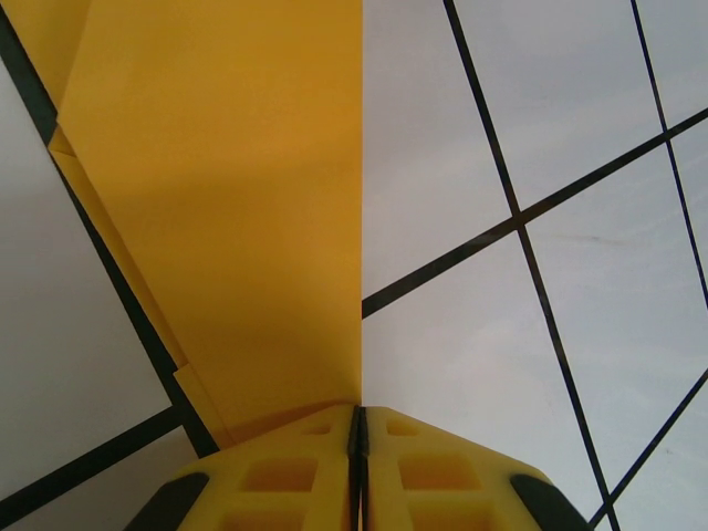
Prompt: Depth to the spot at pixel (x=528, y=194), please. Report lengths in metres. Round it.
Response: Approximately 0.13 m

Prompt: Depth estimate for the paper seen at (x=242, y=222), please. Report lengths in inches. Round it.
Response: Approximately 3 in

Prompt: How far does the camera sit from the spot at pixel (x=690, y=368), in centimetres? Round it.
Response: Approximately 18 cm

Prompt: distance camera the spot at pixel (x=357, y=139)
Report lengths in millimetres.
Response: Approximately 95 mm

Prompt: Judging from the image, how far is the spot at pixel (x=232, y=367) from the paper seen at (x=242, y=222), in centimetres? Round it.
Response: Approximately 3 cm

